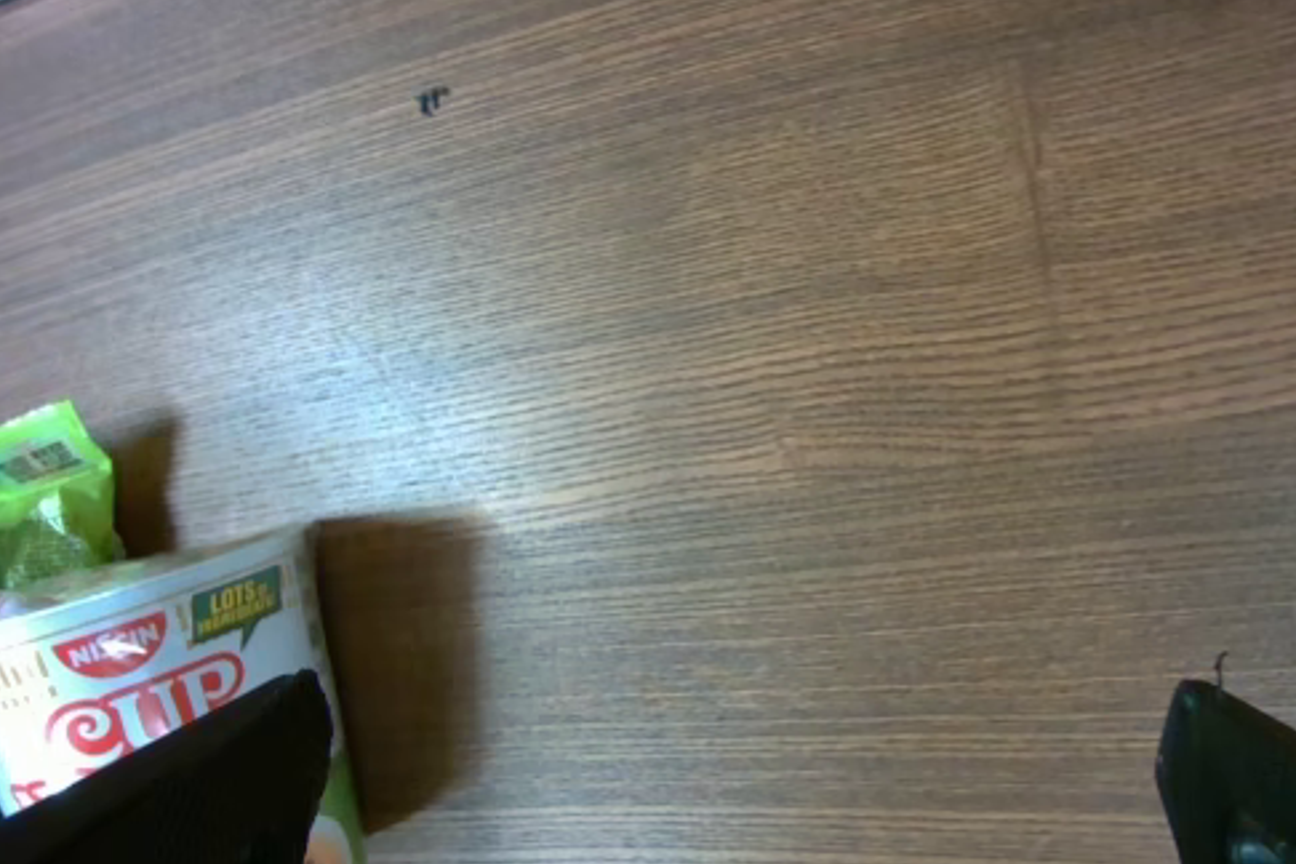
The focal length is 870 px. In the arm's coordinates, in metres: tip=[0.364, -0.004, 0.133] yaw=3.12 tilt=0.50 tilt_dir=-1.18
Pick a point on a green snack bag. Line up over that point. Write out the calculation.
Green snack bag: at (14, 489)
Where the gripper would land: (861, 546)
Gap right in the image ≈ -0.276 m
Gap up in the image ≈ 0.010 m
Image right, in the arm's axes = (cos(yaw), sin(yaw)) = (cos(3.12), sin(3.12)) = (-1.000, 0.022)
Image up, in the arm's axes = (-sin(yaw), cos(yaw)) = (-0.022, -1.000)
Move = gap right × image right + gap up × image up = -0.276 × (-1.000, 0.022) + 0.010 × (-0.022, -1.000) = (0.276, -0.016) m
Goal = tip + move = (0.364, -0.004) + (0.276, -0.016) = (0.640, -0.020) m
Distance to move = √(0.276² + (-0.016)²) = 0.276 m
Lined up before the move (within 0.02 m)? 0.276 ≥ 0.02, so no
